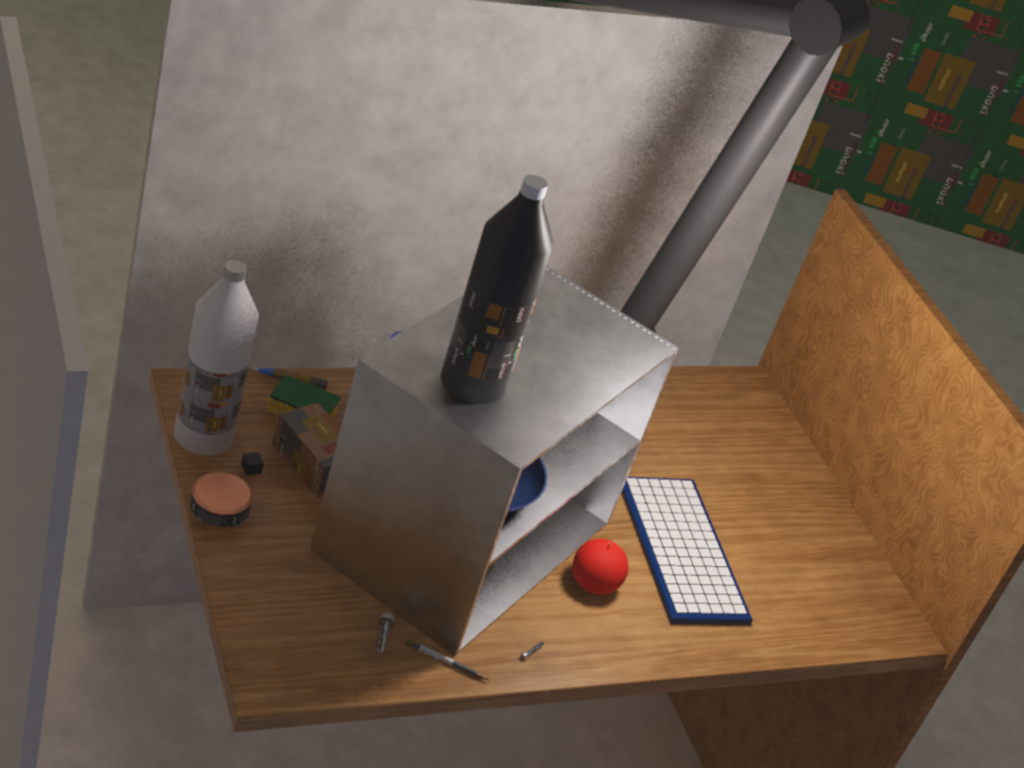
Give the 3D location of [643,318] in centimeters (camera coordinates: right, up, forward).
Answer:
(20.6, 10.3, 261.7)

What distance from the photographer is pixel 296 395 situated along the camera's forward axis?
255.1 cm

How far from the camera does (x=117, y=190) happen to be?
419.3 centimetres

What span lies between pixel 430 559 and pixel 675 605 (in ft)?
1.366

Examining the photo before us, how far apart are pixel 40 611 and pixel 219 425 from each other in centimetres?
61.3

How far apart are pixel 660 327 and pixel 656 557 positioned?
2.317 ft

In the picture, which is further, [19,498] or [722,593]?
[722,593]

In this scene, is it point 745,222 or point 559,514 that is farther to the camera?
point 745,222

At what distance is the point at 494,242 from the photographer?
200.0cm

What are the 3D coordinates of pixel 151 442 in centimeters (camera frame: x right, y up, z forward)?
(-62.5, -10.1, 289.7)

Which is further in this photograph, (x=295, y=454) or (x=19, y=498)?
(x=295, y=454)

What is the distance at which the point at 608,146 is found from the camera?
2.782 m

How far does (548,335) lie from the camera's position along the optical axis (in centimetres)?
229.1

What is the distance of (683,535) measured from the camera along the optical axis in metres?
2.554

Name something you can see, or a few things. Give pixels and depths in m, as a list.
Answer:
- bottle [216,364]: 2.342 m
- keyboard [684,552]: 2.524 m

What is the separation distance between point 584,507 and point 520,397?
44.0 cm

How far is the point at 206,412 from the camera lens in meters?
2.395

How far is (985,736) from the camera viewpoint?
3.469m
